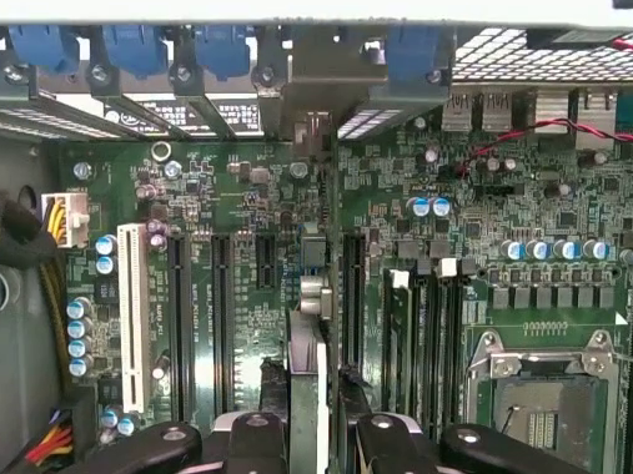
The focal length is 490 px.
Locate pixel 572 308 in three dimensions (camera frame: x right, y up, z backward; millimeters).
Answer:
(125, -35, -247)

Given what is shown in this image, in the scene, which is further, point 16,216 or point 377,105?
point 16,216

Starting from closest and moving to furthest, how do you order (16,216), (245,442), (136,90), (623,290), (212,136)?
(245,442) < (136,90) < (16,216) < (212,136) < (623,290)

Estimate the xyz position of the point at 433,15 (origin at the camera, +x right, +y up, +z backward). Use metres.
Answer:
(0.019, 0.036, -0.080)

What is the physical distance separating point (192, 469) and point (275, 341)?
5.61 inches

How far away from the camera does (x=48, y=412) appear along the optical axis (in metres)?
0.221

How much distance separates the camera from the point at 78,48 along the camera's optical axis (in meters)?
0.109

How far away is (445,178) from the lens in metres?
0.229

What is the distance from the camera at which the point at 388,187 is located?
23.4cm

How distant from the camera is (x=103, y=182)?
0.727 feet

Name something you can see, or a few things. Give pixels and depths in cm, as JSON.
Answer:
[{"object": "gpu", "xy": [310, 343], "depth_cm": 14.5}, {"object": "square silver processor socket", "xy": [543, 394], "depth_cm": 24.8}, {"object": "green motherboard", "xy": [251, 195], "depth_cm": 22.8}, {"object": "white connector strip", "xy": [134, 317], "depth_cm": 21.8}]

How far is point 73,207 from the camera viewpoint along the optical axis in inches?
8.06

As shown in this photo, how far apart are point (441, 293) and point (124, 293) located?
0.480 feet

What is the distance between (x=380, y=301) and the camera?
0.238 meters

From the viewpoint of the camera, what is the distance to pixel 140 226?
0.216 metres

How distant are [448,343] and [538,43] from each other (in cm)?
16.5

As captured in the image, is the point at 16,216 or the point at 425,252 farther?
the point at 425,252

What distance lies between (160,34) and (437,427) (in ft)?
0.716
